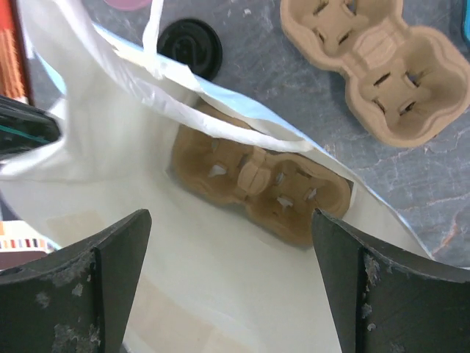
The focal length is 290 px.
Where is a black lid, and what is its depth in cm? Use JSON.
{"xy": [189, 42], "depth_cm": 35.6}
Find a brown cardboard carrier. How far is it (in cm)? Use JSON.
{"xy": [407, 76], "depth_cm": 32.0}
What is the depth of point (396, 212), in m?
0.360
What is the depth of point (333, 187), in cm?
32.2
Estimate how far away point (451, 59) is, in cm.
27.8
